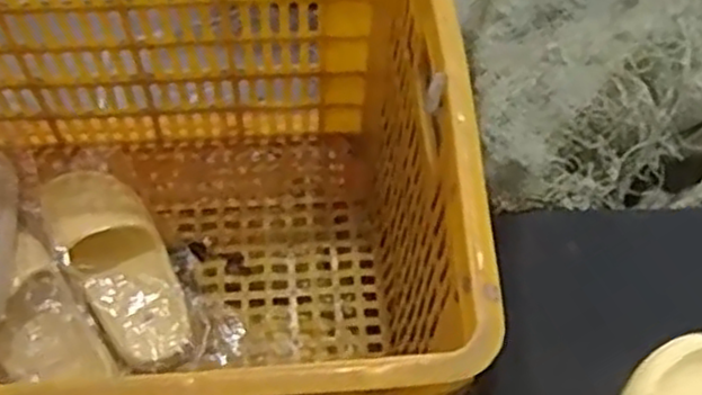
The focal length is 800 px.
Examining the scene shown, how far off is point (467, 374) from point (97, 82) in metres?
0.60

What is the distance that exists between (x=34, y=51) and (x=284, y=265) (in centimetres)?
34.6

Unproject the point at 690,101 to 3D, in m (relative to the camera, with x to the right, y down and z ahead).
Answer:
(0.237, -0.067, 0.559)

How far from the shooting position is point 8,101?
0.89m

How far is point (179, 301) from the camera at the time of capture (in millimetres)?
818

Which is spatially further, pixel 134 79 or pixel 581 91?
pixel 134 79

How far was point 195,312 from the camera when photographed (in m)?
0.82

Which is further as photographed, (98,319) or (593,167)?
(98,319)

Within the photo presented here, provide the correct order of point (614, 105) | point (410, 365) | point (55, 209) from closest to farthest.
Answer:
point (410, 365)
point (614, 105)
point (55, 209)

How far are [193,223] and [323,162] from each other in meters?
0.18

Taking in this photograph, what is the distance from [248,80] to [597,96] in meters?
0.47

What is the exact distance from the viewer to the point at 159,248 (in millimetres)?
887

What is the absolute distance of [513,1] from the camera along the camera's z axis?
0.61 metres

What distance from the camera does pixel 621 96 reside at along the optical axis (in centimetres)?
52.0

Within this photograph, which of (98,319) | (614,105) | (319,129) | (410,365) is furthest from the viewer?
(319,129)

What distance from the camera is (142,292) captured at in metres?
0.82

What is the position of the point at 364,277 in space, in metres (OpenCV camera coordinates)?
(0.015, 0.090, 0.895)

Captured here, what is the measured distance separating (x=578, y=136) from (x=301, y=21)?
386 millimetres

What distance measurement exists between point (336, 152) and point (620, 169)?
1.638 feet

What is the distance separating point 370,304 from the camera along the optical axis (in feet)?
2.87

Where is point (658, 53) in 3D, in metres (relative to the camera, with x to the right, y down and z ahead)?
(0.205, -0.096, 0.535)

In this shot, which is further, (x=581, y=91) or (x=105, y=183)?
(x=105, y=183)

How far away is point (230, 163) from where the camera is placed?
977 millimetres
